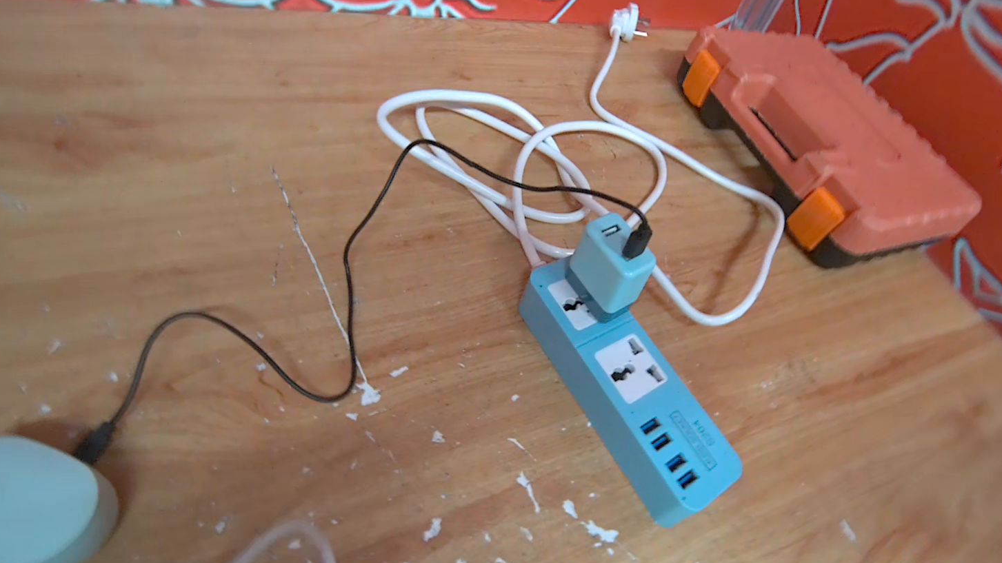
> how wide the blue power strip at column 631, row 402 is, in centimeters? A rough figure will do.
It measures about 6 cm.
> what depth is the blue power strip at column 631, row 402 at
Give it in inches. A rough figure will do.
About 10 in.
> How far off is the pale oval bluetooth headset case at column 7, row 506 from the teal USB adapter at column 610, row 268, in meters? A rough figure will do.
0.27 m or so.
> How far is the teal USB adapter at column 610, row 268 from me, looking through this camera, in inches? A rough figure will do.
Looks like 10 in.
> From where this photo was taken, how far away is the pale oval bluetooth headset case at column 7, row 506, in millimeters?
174 mm, roughly.
